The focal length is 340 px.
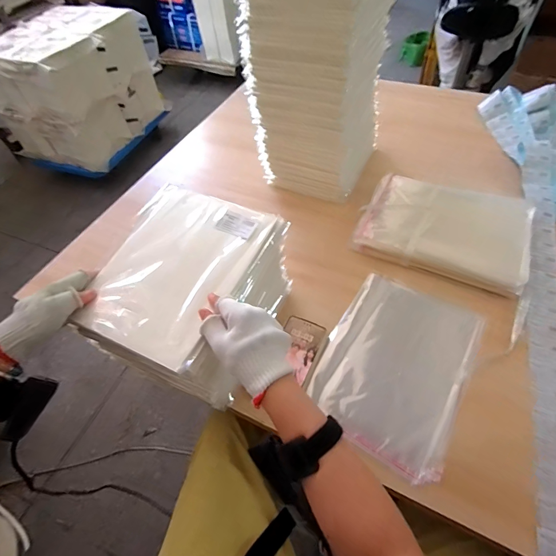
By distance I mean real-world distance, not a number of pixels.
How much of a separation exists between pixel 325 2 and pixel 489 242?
540 millimetres

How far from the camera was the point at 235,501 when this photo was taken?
559 mm

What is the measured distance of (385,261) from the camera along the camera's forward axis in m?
0.73

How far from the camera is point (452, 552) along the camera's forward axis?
521mm

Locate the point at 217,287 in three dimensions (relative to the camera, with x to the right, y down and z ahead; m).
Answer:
(-0.080, 0.012, 0.445)

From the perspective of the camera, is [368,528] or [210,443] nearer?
[368,528]

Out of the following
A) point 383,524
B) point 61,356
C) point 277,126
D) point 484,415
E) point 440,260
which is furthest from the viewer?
point 61,356

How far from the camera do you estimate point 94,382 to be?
1496mm

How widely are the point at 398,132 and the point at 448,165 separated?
0.19 metres

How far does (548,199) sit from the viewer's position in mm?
777

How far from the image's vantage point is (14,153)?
2.27 meters

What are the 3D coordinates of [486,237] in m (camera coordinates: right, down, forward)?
(0.422, -0.082, 0.688)

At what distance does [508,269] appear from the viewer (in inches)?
25.40

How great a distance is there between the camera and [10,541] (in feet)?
3.76

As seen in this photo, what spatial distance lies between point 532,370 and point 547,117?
76.8 centimetres

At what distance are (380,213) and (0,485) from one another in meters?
1.64

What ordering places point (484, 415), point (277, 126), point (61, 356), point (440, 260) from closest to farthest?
1. point (484, 415)
2. point (440, 260)
3. point (277, 126)
4. point (61, 356)

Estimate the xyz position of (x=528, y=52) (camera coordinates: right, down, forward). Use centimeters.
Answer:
(148.1, -133.2, 200.9)

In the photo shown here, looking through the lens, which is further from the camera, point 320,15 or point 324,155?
point 324,155

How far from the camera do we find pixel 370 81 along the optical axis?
766 millimetres

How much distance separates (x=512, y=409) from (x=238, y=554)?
49.4 centimetres

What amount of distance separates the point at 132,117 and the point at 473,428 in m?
2.40

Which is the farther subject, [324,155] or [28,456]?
[28,456]
